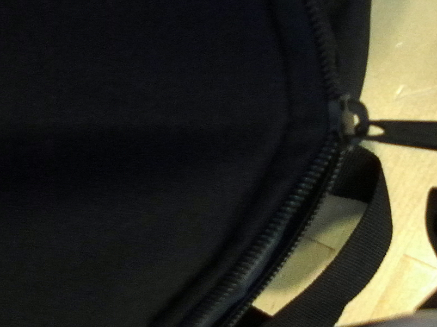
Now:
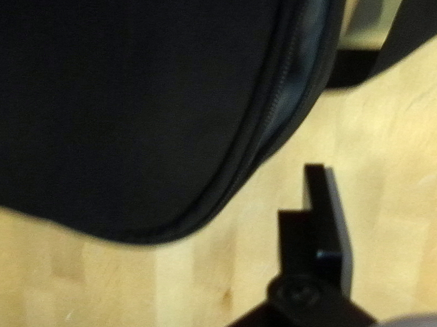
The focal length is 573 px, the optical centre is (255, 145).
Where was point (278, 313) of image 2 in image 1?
on the gripper
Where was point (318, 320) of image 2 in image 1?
on the gripper
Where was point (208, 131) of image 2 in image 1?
out of view
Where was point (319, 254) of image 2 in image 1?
on the gripper
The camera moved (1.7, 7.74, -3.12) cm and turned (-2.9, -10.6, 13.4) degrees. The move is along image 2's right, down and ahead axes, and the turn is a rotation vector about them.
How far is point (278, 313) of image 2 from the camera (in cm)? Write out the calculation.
Match in image 1: it moves with the camera, so can't triangulate
Depth ≈ 10.2 cm
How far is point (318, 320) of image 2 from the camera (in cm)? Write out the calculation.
Match in image 1: it moves with the camera, so can't triangulate
Depth ≈ 9.9 cm
